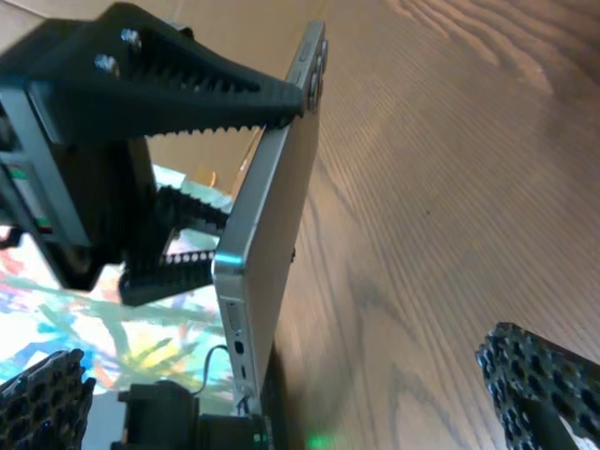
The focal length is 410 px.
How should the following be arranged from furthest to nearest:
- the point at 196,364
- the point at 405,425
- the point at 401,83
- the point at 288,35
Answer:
the point at 196,364, the point at 288,35, the point at 401,83, the point at 405,425

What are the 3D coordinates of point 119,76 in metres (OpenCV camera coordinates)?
(-0.057, -0.047, 0.124)

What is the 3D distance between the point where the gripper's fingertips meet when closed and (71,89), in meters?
0.089

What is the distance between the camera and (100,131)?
113 mm

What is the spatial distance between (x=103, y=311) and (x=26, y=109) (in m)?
1.097

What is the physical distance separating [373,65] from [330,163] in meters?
0.123

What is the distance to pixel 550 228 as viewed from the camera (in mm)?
249

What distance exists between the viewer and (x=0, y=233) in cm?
15.6

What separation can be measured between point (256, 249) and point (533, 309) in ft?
0.677

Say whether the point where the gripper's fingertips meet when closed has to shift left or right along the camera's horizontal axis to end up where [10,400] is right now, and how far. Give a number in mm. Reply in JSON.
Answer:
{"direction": "left", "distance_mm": 45}

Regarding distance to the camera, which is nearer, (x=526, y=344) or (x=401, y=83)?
(x=526, y=344)

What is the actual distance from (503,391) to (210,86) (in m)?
0.121

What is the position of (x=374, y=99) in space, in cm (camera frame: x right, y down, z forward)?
(8.2, -14.1, 46.1)

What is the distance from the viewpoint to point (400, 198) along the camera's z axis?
0.375 m

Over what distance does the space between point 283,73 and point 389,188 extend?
440 millimetres

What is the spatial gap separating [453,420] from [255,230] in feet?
0.765

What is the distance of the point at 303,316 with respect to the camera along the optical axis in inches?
18.33

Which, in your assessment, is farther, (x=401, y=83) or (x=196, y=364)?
(x=196, y=364)

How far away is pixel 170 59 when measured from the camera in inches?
5.49

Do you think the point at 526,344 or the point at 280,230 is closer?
the point at 526,344

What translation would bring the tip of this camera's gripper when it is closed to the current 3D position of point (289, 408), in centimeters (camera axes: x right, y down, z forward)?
(-0.4, 16.3, 34.2)

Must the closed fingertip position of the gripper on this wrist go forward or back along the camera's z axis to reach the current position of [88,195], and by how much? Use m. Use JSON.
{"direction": "forward", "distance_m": 0.046}

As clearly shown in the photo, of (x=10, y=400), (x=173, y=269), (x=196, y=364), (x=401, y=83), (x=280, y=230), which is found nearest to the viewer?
(x=10, y=400)

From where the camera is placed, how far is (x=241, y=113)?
129mm

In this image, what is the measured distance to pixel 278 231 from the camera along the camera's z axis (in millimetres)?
132

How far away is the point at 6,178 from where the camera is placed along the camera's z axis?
0.118 m

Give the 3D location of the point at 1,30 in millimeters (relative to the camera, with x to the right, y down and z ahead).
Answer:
(-483, -316, 614)
